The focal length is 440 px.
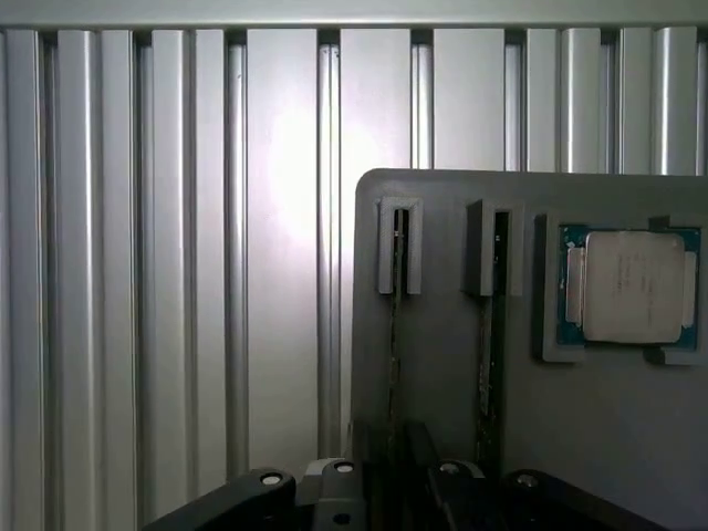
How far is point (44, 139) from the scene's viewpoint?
18.6 centimetres

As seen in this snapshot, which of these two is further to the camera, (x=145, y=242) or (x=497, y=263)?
(x=145, y=242)

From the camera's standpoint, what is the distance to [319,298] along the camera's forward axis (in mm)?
186

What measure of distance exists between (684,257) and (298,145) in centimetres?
15.8

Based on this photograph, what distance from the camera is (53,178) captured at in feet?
0.613

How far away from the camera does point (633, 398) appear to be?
17.8 centimetres

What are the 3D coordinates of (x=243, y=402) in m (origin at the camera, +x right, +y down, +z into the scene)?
(-0.047, 0.057, 0.188)

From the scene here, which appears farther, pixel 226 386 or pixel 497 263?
pixel 226 386

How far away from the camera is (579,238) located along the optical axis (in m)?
0.168

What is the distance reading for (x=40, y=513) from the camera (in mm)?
185

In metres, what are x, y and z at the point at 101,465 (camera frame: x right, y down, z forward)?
(-0.108, 0.084, 0.185)

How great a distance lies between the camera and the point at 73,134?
0.184 meters

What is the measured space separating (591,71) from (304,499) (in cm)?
19.6

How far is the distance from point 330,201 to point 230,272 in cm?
5.2

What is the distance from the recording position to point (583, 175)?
6.96 inches

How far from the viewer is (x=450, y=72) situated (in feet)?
0.602

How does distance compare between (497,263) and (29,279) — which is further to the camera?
(29,279)

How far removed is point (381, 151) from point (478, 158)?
0.041 meters

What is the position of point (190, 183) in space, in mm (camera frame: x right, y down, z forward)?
(-70, -38, 186)

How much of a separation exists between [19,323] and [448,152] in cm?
19.7
